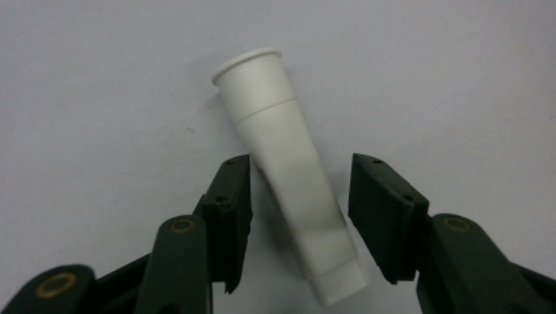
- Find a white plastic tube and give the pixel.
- (282, 170)
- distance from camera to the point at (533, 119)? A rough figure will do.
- 5 inches
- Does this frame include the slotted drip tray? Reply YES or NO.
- NO
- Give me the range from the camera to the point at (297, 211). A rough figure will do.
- 4 inches
